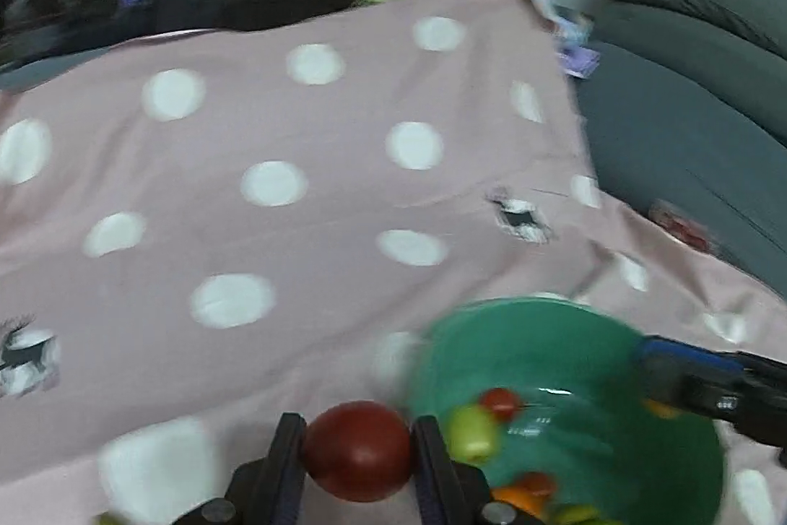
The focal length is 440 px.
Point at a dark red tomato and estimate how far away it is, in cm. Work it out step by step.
Location: (356, 449)
Opposite edges: (302, 451), (410, 451)
Size in the image = 410 - 302 = 108 px
Actual size ≈ 2.7 cm
Distance = focal length * actual size / size in the image = 440 * 2.7 / 108 = 11.0 cm
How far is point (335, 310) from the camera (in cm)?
38.5
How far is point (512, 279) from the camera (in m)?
0.445
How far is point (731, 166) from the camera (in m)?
0.536
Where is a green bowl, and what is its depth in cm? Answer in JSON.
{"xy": [653, 475], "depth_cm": 25.5}
